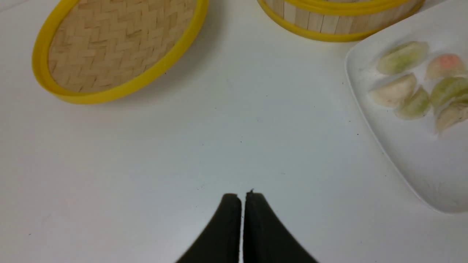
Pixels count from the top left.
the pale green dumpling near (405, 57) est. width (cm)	3.1
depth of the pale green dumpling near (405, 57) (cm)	39.7
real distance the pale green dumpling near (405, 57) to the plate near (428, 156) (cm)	12.1
